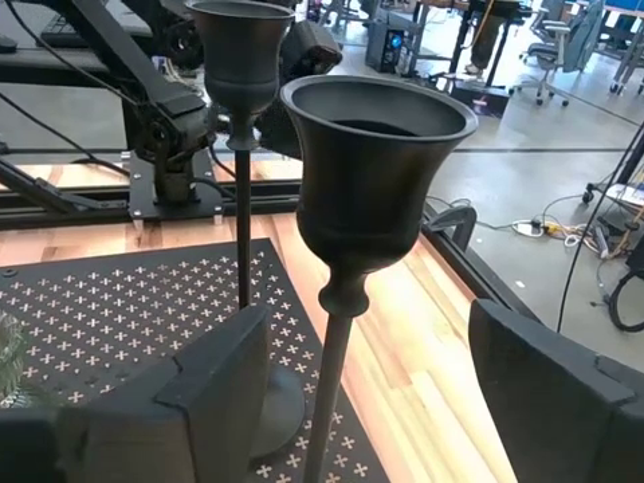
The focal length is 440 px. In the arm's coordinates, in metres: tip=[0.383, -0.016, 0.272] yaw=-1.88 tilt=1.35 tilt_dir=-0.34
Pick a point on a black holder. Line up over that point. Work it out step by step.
Black holder: at (369, 148)
Going straight down, the gripper lands at: (375, 317)
Error right in the picture ≈ -0.012 m
Error up in the picture ≈ -0.009 m, ignoring height (the point only appears above the landing spot because of the viewpoint)
Picture right, in the arm's axes = (cos(yaw), sin(yaw)) = (cos(-1.88), sin(-1.88)) = (-0.304, -0.953)
Picture up, in the arm's axes = (-sin(yaw), cos(yaw)) = (0.953, -0.304)
Move = error right × picture right + error up × picture up = -0.012 × (-0.304, -0.953) + (-0.009) × (0.953, -0.304) = (-0.005, 0.014) m
Goal = tip + move = (0.383, -0.016) + (-0.005, 0.014) = (0.378, -0.002) m
Length of the move = √((-0.005)² + 0.014²) = 0.015 m
Already lined up (within 0.02 m)? 0.015 < 0.02, so yes
